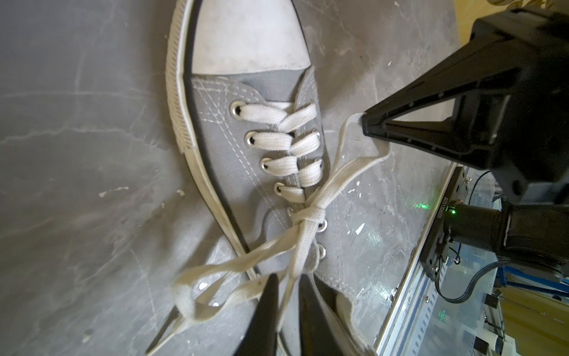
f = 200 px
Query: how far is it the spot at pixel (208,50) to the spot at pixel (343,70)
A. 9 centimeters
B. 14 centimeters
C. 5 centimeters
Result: B
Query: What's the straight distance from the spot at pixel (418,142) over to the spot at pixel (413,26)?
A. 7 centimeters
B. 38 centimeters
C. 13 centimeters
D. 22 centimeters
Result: D
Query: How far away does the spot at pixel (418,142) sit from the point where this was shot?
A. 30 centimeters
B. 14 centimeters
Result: B
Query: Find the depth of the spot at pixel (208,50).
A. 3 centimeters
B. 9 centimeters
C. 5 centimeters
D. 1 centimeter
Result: B
